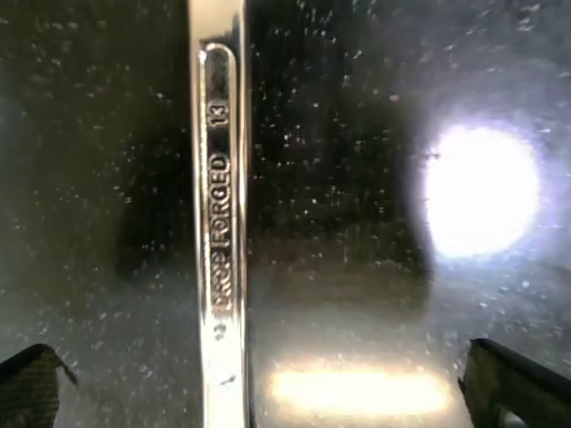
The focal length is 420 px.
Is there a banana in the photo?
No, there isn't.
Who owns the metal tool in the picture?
The photo can't tell me that.
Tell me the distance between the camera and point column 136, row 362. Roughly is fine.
13 centimetres.
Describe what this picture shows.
A shiny metal tool with raised lettering lies on a dark, speckled, glossy surface that reflects bright lights, with dark gripper tips at the lower corners.
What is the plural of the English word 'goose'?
Geese.
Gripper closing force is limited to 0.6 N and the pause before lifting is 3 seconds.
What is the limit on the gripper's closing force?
The closing force is limited to 0.6 N.
